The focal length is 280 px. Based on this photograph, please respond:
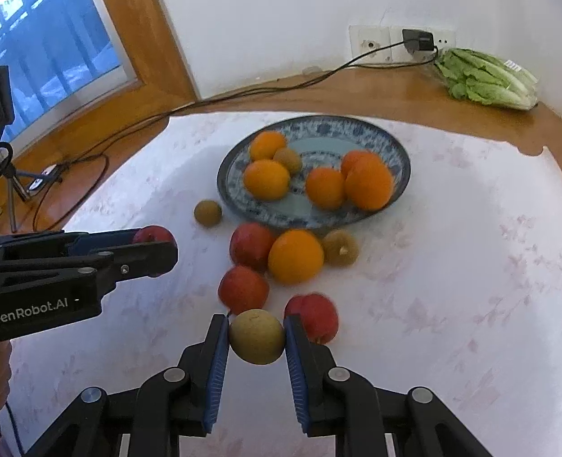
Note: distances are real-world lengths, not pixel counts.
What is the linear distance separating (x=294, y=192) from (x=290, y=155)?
0.111 feet

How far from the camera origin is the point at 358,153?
21.5 centimetres

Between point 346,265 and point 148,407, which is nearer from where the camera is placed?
point 148,407

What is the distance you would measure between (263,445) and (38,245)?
178mm

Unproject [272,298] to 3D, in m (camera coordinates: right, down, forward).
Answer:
(-0.005, 0.046, 0.180)

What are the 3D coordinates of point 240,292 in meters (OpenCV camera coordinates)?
(-0.024, 0.037, 0.158)

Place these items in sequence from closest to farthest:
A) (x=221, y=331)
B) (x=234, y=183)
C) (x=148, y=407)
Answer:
(x=148, y=407), (x=221, y=331), (x=234, y=183)

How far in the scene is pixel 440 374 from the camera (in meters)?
0.125

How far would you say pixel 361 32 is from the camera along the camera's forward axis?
44.7 centimetres

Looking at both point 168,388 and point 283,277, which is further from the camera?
point 283,277

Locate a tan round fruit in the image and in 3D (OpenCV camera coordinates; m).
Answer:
(257, 336), at (-0.009, 0.043, 0.104)

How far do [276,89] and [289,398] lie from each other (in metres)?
0.480

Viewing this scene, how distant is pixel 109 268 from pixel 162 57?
497 mm

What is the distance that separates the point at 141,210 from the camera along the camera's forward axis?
27.5cm

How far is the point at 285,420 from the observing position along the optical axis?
12.6cm

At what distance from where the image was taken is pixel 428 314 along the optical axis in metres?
0.151

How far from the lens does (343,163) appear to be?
219 millimetres

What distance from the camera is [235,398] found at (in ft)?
0.454
